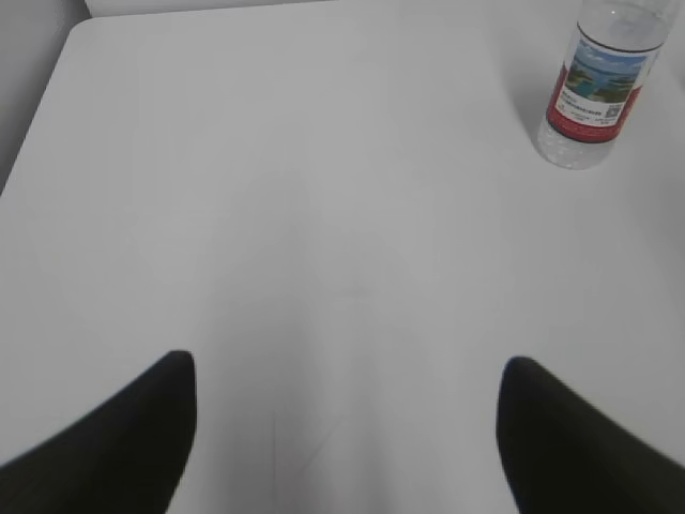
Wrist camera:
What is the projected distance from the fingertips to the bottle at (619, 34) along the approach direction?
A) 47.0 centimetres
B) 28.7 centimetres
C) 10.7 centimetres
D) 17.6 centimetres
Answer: B
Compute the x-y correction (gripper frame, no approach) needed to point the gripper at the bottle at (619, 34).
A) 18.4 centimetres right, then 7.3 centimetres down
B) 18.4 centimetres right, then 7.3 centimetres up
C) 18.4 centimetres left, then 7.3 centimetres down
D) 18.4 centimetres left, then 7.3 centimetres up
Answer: B
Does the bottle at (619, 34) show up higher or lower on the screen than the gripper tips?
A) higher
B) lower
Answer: A
